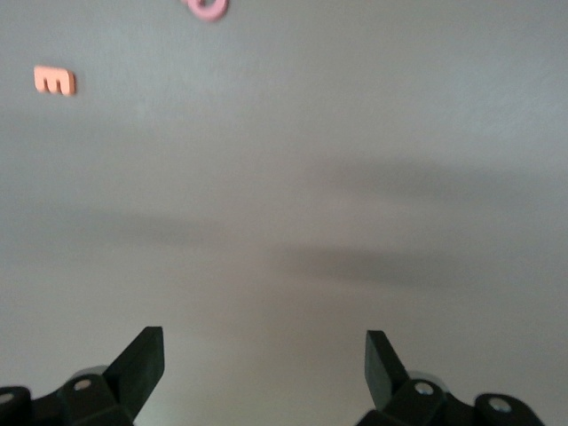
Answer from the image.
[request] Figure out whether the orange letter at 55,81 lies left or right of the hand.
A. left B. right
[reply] A
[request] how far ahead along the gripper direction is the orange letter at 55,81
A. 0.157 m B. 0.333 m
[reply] A
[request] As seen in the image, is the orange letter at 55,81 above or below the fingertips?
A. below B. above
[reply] B
